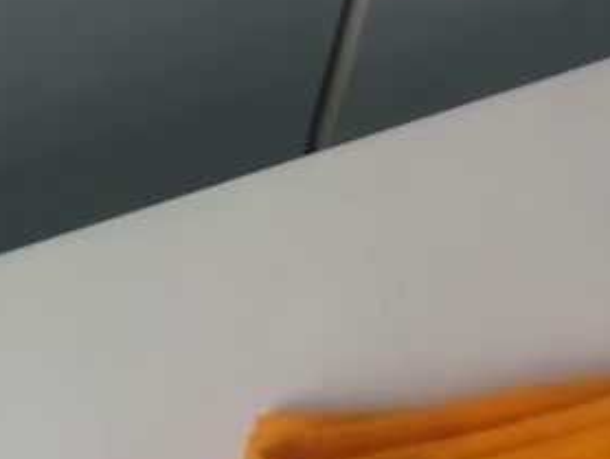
- please estimate depth for the spot at pixel <543, 139>
- about 502mm
- please estimate depth for the spot at pixel <242, 449>
- about 449mm
- please estimate depth for the spot at pixel <437, 275>
- about 478mm
- please estimate depth for the spot at pixel <246, 185>
- about 484mm
- please estimate depth for the spot at pixel <317, 189>
- about 485mm
- please estimate depth for the spot at pixel <398, 14>
- about 711mm
- Give the depth of the spot at pixel <518, 194> relative to the camera.
- about 493mm
